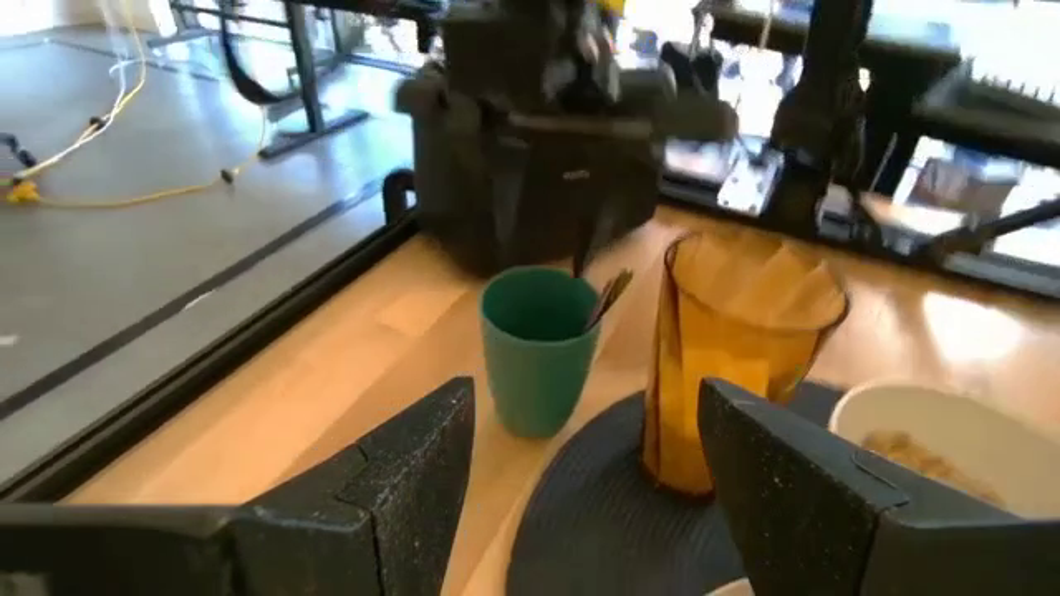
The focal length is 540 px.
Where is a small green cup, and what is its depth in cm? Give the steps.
Position in the image: (535, 307)
Edges: (539, 267), (539, 437)
Apparent span = 437 - 267 = 170 px
Real span ≈ 11.6 cm
Distance from the camera = focal length · real span / apparent span = 540 · 11.6 / 170 = 36.8 cm
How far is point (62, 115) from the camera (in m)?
2.889
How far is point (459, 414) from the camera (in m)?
0.090
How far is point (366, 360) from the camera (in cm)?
42.7
